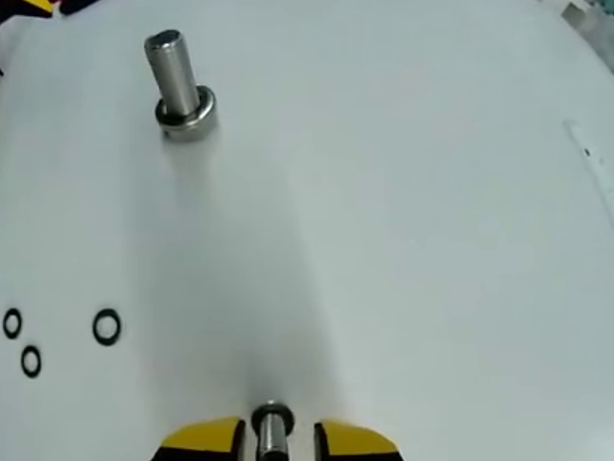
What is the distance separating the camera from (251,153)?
173mm

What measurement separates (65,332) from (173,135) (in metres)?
0.12

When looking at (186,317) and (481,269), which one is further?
(481,269)

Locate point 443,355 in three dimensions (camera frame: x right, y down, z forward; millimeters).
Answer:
(70, 58, 140)

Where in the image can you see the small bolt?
(270, 436)

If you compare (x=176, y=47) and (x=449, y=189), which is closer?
(x=176, y=47)

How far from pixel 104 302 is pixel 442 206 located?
7.45 inches

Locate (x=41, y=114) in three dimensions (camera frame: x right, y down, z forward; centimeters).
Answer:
(-20.7, -10.8, 18.1)

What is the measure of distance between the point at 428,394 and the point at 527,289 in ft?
0.31

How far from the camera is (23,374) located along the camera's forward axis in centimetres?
10.9

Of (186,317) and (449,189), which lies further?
(449,189)

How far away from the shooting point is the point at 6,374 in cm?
10.7

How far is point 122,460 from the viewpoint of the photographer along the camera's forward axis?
0.10 m

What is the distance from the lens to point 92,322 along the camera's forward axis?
128mm

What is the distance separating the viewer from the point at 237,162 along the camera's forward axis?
170mm

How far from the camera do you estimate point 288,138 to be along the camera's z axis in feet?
0.59

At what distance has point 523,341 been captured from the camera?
0.15 metres

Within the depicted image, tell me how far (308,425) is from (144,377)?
0.08 m
